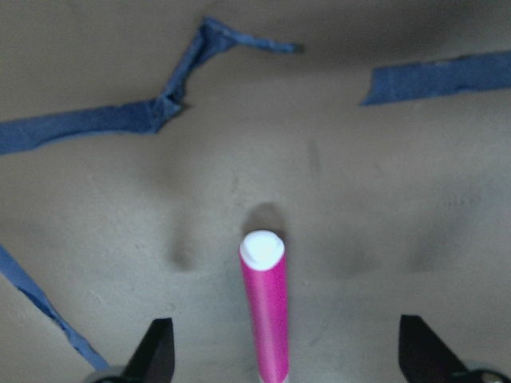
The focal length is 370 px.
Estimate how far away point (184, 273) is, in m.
0.145
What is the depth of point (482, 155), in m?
0.108
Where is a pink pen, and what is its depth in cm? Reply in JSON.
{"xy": [261, 249], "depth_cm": 12.3}
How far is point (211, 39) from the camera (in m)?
0.087
